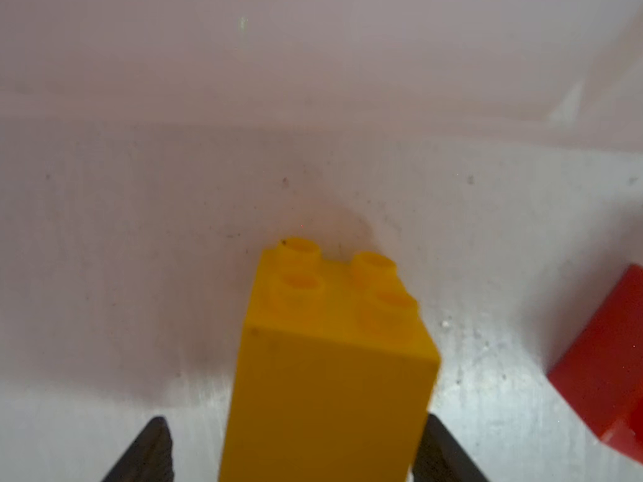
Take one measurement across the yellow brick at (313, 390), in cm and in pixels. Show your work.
True size ≈ 3.1 cm
Opposite edges: (236, 376), (425, 411)
Size in the image = sqrt((425 - 236)^2 + (411 - 376)^2) = 192 px
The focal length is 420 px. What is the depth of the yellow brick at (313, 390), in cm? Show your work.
Distance from the camera = focal length * true size / size in the image = 420 * 3.1 / 192 = 6.8 cm
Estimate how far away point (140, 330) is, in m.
0.100
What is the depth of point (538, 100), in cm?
8.2
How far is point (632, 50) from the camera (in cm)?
7.8
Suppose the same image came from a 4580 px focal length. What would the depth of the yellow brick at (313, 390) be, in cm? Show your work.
Distance from the camera = focal length * true size / size in the image = 4580 * 3.1 / 192 = 73.9 cm
